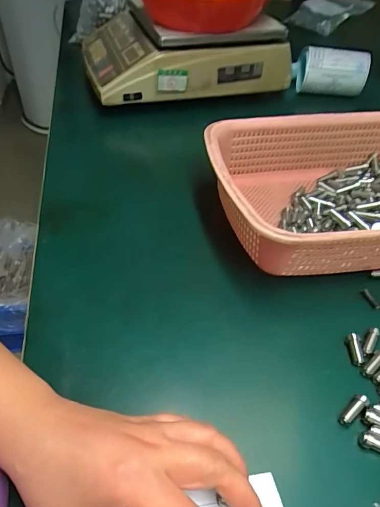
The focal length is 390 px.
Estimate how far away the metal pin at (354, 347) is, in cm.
32.7
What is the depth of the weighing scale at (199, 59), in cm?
69.4
